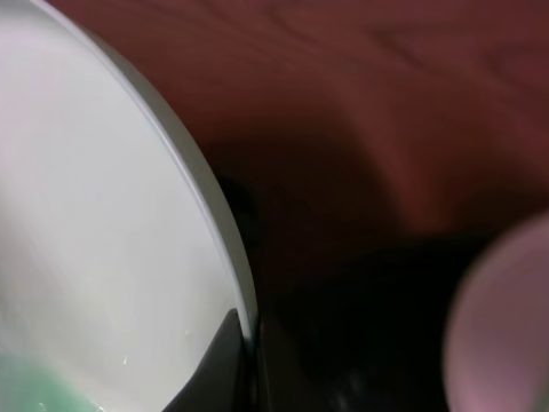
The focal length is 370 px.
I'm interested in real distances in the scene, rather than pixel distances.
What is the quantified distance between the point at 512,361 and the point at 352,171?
154 mm

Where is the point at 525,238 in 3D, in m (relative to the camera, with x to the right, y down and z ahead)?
(0.143, 0.019, 0.222)

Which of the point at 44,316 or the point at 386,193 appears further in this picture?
the point at 386,193

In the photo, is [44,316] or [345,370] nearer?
[44,316]

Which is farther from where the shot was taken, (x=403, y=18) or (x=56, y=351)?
(x=403, y=18)

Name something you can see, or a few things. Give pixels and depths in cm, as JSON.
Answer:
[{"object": "plate", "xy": [55, 218], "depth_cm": 13.0}]

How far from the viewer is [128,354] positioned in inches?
5.00

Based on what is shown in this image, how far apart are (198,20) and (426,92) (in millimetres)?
234

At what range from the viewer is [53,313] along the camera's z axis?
0.137m

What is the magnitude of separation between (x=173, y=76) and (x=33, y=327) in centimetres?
27.1

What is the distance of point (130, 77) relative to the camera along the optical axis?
0.089m

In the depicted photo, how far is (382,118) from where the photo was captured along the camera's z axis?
306 millimetres

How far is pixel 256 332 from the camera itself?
3.15 inches

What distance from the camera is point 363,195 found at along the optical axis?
0.925 ft

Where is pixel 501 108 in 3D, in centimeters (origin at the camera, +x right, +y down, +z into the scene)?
(17.6, -7.6, 30.0)

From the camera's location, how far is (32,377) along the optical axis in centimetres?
14.1

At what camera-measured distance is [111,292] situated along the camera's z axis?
12.6 cm

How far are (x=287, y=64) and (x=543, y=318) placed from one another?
266mm
